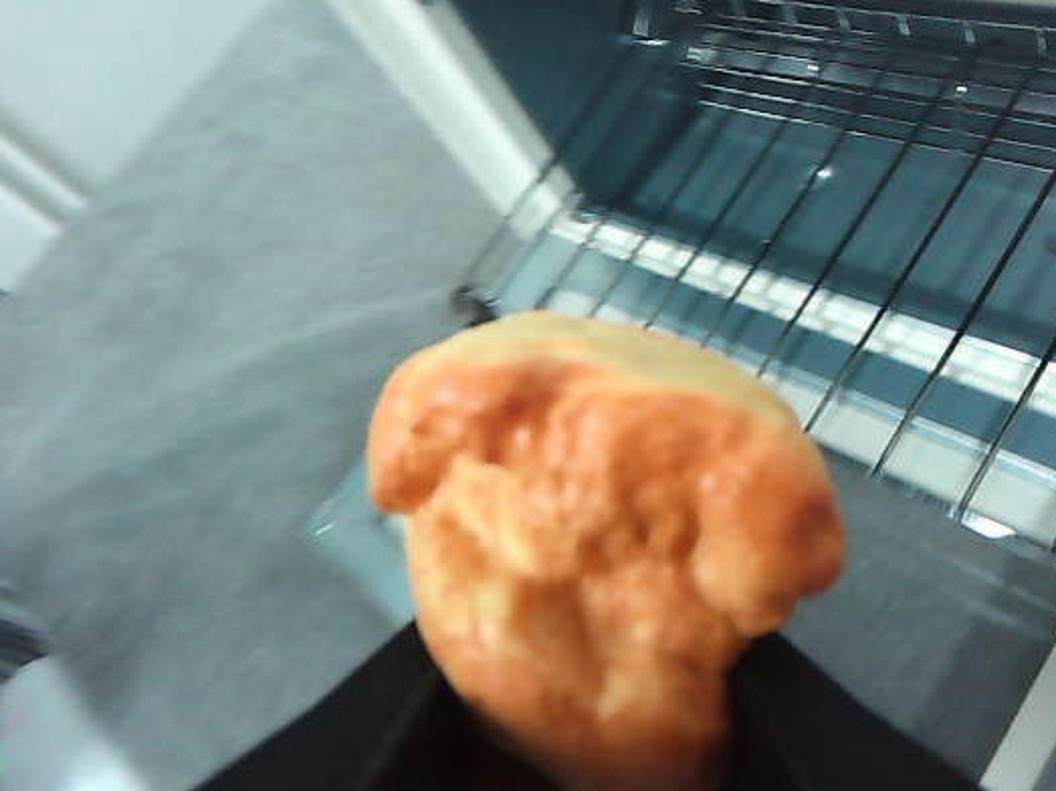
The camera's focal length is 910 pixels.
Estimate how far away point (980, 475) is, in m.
0.299
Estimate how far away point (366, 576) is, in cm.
41.0
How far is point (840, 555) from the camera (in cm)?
8.9
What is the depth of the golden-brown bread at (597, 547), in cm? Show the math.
Physical size ≈ 4.2 cm
Edges: (375, 416), (749, 636)
Size in pixels = √((749 − 375)² + (636 − 416)²) = 434 px
Distance = focal length × physical size ÷ size in pixels = 910 × 4.2 ÷ 434 = 8.8 cm
